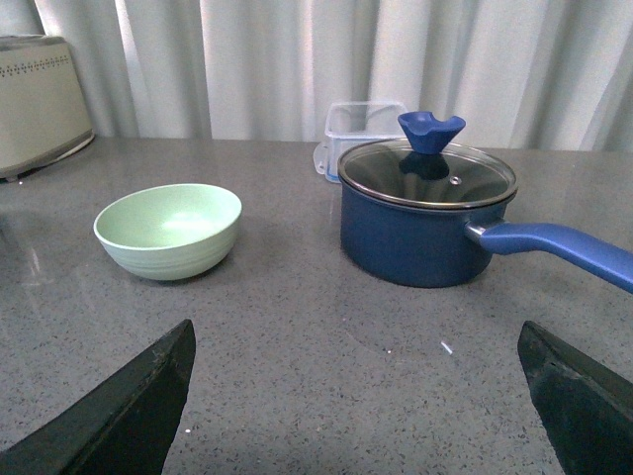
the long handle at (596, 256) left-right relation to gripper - right
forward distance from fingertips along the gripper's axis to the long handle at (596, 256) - 13.5 cm
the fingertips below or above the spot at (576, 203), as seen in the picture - below
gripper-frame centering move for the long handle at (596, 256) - 17.0 cm right; 6.3 cm down
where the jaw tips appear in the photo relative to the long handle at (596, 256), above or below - below
